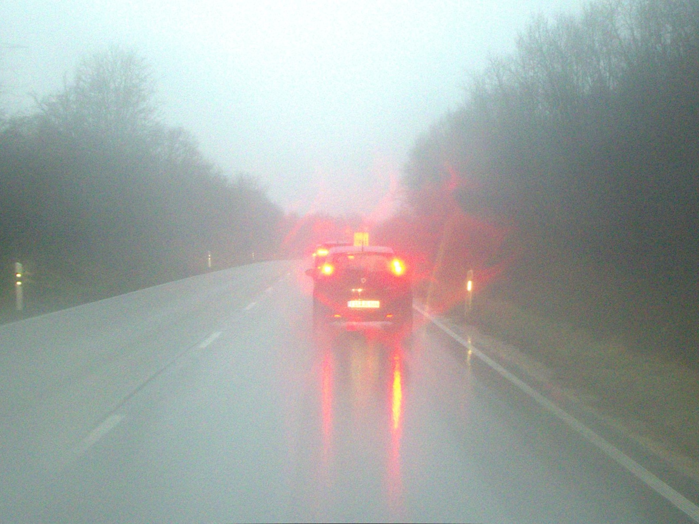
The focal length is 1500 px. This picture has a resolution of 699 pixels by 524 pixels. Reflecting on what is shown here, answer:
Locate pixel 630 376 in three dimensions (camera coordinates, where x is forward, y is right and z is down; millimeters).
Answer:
(16420, 3077, 1249)

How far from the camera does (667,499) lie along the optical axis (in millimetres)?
9087

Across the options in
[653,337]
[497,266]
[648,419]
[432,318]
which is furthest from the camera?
[653,337]

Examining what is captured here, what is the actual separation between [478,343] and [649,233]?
5.62 m

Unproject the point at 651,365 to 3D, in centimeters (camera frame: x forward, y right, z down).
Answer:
(1982, 399, 137)

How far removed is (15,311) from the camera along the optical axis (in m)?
30.5

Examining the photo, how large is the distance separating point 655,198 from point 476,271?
12.9 ft

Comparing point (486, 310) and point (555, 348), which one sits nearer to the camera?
point (555, 348)

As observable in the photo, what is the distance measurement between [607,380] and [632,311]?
59.4 feet

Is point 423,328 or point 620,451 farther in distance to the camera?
point 423,328

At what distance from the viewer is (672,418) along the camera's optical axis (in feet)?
43.2

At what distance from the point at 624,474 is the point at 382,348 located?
1373 cm

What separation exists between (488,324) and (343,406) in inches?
307

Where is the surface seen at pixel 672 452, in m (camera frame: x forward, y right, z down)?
(11.38, 2.45, 1.44)

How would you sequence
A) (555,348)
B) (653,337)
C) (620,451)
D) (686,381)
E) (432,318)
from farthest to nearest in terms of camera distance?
(653,337)
(432,318)
(555,348)
(686,381)
(620,451)

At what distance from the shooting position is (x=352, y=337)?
23.9m

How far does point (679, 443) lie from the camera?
38.7ft

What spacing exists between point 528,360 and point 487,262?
10.9 meters

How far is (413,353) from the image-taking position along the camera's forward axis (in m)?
23.9

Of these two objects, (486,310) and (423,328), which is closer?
(423,328)

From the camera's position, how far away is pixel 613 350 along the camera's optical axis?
73.2 feet

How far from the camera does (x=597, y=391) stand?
15914 millimetres

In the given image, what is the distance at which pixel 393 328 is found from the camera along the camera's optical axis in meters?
23.9
